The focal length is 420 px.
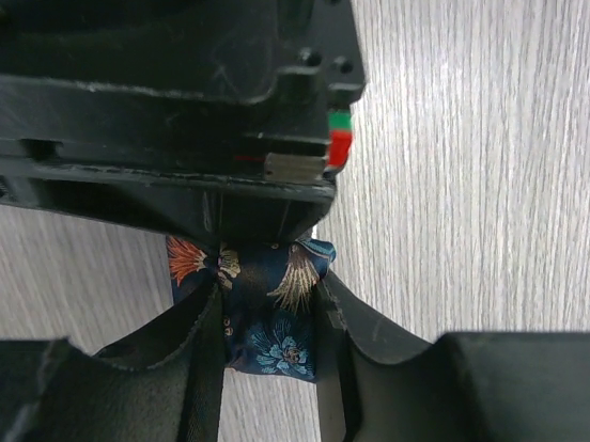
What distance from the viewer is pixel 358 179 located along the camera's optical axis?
15.8 centimetres

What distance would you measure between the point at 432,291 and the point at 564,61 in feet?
0.32

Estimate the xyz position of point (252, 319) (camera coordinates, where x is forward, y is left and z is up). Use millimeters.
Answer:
(121, 12, -29)

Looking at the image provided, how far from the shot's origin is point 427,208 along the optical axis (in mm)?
164

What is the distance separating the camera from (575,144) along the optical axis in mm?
161

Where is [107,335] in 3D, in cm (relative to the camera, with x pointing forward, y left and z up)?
(16.8, 7.6, -4.7)

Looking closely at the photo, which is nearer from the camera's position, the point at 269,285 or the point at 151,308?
the point at 269,285

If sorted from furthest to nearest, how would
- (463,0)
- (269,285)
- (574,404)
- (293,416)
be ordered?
(293,416), (463,0), (269,285), (574,404)

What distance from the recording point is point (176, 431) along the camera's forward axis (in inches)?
2.38

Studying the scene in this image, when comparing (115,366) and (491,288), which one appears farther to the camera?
(491,288)

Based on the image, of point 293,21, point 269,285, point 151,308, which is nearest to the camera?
point 293,21

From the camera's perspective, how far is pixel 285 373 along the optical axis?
12.5 cm

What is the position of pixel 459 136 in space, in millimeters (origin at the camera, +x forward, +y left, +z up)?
(156, -61, 31)

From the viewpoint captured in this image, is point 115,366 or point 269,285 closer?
point 115,366

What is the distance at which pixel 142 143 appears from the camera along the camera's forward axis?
6.1 cm

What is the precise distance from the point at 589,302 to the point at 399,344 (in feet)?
0.50

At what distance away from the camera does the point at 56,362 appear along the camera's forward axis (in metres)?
0.03

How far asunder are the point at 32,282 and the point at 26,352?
150 millimetres

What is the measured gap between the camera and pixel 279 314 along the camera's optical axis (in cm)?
12.1

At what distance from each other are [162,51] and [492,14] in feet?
0.43

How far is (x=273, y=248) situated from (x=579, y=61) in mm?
130

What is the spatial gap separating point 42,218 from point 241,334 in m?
0.09

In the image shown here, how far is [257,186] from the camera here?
2.87 inches
